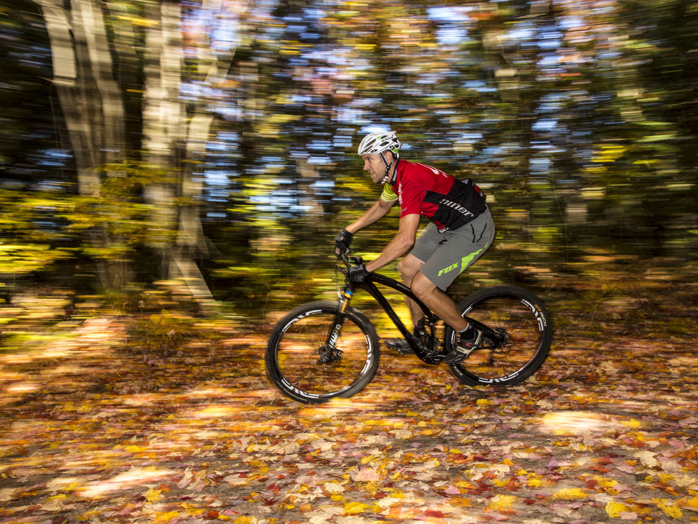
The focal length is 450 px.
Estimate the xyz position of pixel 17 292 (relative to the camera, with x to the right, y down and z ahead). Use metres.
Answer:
(-3.96, 0.37, 5.39)

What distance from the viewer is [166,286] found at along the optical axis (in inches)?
234

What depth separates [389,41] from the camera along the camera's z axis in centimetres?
600

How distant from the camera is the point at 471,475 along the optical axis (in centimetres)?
302

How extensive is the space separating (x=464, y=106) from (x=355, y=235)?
2.25 m

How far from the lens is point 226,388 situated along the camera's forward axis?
481 centimetres

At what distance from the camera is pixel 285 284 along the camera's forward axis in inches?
242

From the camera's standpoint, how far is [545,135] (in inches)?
239

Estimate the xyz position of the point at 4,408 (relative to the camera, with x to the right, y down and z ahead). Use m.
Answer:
(-3.41, 1.45, 4.48)

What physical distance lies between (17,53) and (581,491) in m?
7.85

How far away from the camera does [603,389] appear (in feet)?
14.1

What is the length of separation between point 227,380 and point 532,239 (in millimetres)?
4297

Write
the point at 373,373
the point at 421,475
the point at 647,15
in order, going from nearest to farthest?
1. the point at 421,475
2. the point at 373,373
3. the point at 647,15

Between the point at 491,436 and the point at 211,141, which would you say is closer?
the point at 491,436

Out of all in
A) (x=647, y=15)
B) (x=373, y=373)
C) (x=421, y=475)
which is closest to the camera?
(x=421, y=475)

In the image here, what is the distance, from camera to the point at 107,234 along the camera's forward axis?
5.55m

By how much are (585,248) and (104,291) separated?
21.0 feet

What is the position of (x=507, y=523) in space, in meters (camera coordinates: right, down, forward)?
(0.88, 1.44, 2.51)

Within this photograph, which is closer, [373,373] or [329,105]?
[373,373]

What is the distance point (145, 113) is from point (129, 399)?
146 inches

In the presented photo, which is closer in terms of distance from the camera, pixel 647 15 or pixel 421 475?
pixel 421 475

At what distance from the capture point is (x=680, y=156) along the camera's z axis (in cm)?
580

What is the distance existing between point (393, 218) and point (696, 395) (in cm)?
363
